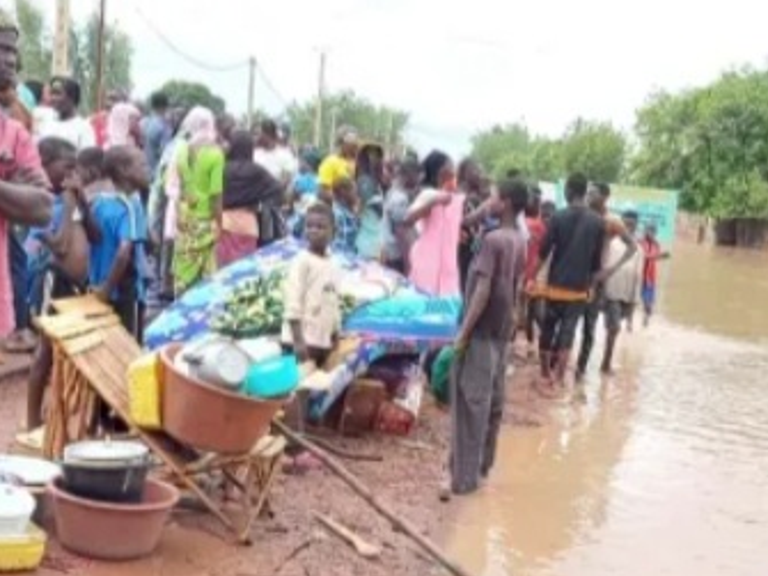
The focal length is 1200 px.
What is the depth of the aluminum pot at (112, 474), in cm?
442.6
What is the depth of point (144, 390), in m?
4.75
